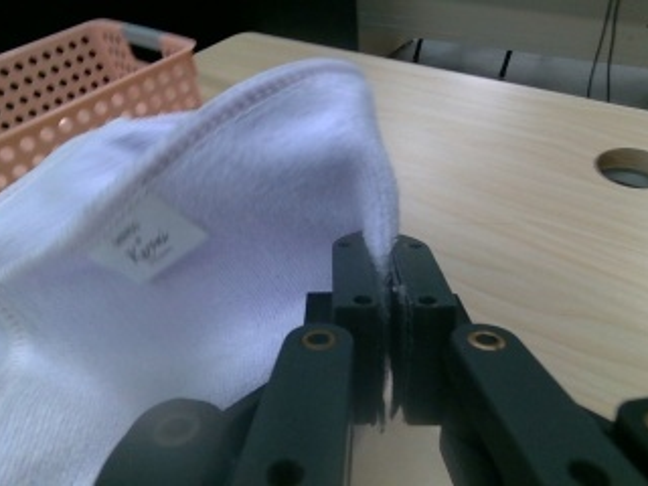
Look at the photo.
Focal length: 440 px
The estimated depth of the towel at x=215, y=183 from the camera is 0.15 m.
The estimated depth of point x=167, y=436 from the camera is 0.06 m.
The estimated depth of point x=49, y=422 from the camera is 0.18 m.
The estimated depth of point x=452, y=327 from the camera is 0.08 m.
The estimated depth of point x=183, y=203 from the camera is 0.16 m.
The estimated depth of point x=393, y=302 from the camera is 0.09 m.
